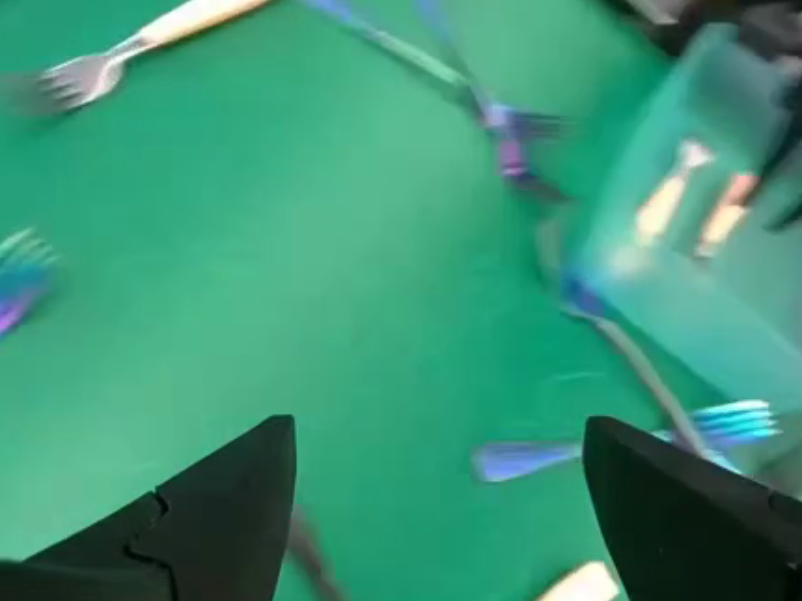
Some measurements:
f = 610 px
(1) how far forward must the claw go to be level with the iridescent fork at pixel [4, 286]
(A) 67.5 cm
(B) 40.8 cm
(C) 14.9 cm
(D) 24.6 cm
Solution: C
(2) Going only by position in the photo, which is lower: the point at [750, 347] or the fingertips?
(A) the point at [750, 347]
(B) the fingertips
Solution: B
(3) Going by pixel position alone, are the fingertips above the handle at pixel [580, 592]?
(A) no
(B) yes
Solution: B
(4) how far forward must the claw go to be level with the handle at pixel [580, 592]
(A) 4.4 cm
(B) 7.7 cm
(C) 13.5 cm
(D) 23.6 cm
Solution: C
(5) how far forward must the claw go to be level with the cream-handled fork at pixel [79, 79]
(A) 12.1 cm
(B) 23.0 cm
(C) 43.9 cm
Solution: B
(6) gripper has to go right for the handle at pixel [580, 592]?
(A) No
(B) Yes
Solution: B
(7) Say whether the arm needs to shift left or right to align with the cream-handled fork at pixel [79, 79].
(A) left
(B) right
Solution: A
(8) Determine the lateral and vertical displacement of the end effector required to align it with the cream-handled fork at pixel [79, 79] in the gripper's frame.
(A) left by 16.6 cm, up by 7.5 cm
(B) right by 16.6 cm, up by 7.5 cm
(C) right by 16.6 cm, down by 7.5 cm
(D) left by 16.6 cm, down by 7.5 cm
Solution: A
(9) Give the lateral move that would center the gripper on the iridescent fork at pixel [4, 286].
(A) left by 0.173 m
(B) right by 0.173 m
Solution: A
